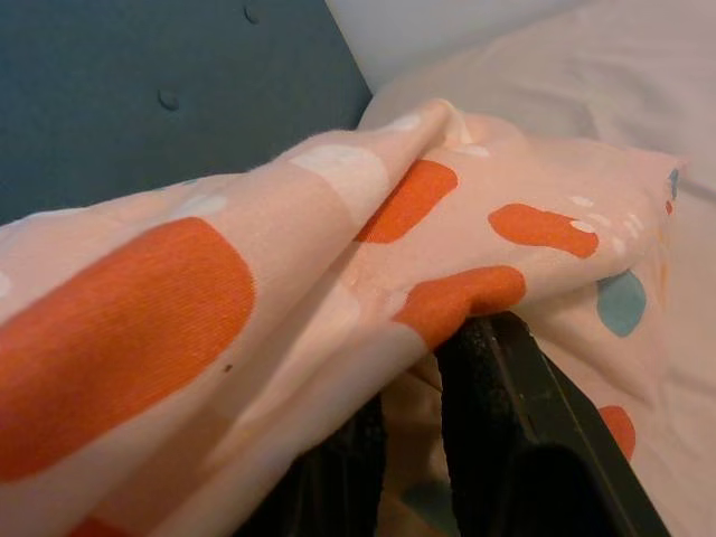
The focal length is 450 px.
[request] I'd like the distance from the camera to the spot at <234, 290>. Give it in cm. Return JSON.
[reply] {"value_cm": 6.2}
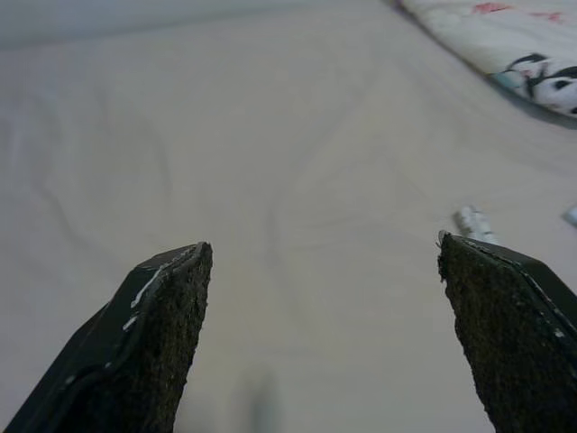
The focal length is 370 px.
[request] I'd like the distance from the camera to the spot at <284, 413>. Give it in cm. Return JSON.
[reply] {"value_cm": 30.5}
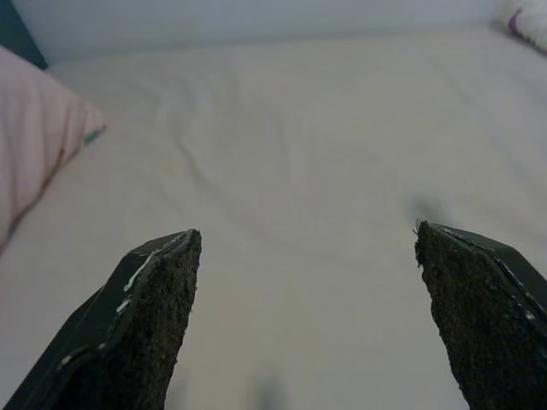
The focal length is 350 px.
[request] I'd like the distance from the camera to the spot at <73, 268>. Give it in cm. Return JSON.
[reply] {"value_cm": 38.6}
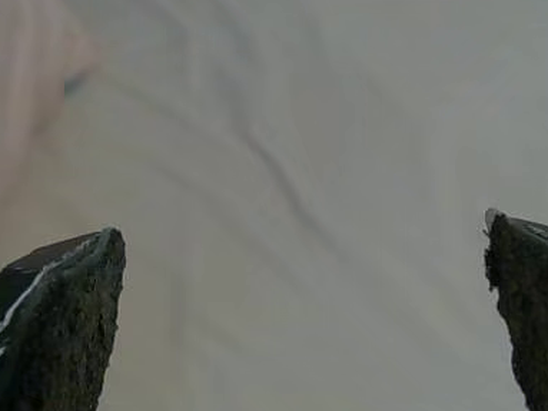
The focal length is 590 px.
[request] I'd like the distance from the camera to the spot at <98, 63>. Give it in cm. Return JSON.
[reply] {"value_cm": 55.7}
